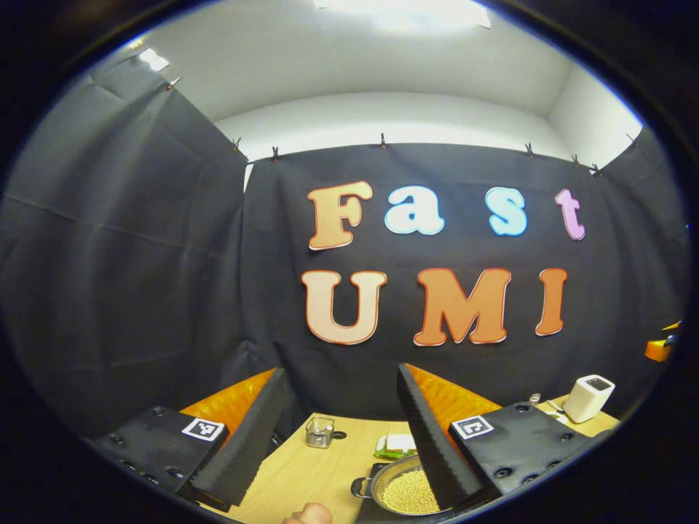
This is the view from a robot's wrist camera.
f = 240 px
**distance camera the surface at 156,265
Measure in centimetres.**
48.7 centimetres

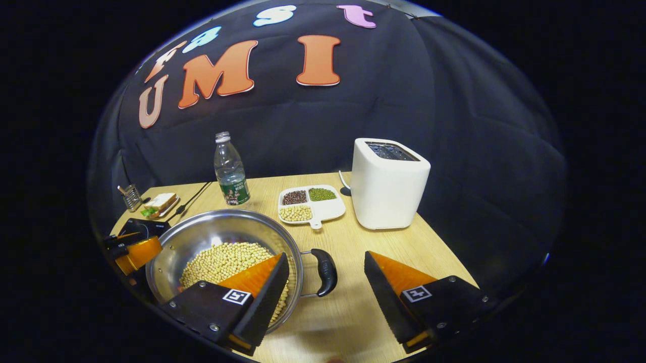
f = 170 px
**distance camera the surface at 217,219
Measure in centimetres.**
23.4 centimetres

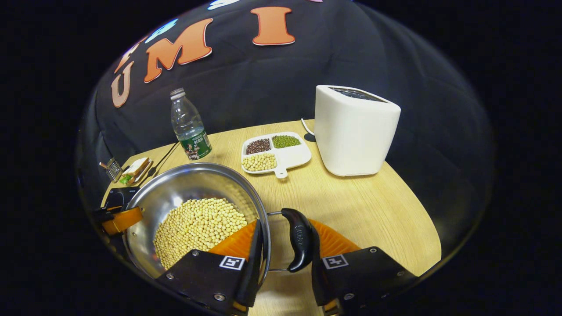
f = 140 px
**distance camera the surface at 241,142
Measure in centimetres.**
38.3 centimetres

